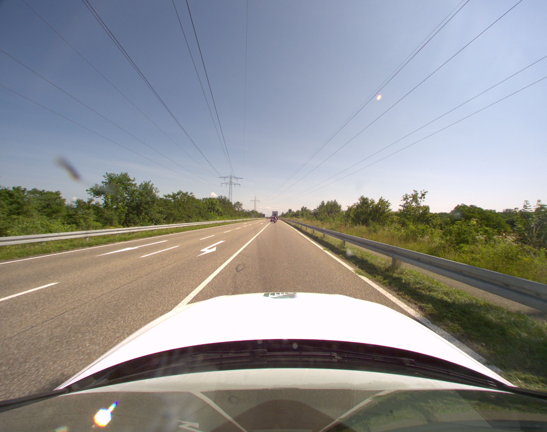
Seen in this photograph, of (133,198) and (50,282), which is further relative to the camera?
(133,198)

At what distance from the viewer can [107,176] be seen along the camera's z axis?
83.4ft

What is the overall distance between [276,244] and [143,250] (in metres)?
6.26

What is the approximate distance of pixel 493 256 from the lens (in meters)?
6.31

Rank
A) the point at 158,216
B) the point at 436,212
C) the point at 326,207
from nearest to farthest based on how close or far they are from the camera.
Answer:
1. the point at 436,212
2. the point at 158,216
3. the point at 326,207

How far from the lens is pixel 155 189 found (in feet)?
102

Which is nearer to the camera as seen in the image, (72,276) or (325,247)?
(72,276)

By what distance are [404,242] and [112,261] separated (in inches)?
510

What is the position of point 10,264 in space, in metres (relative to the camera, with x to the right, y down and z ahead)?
(-8.49, 1.56, 6.52)

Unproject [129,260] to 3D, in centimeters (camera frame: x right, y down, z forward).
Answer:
(-523, 158, 722)

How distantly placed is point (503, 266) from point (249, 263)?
7412 millimetres

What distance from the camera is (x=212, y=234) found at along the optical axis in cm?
1717

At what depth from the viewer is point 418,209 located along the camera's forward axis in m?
15.8

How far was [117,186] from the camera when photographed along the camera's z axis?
990 inches

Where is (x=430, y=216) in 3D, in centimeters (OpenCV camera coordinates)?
(1166, 16, 1557)

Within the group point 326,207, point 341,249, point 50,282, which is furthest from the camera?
point 326,207

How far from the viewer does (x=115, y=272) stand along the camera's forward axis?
5507 millimetres

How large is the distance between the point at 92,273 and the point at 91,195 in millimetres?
25911

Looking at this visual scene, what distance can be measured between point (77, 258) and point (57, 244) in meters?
3.30

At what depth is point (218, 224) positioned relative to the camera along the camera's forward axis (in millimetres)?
33361

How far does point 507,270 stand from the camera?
573 centimetres

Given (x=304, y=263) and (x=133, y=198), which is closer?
(x=304, y=263)

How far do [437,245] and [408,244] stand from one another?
4.74ft
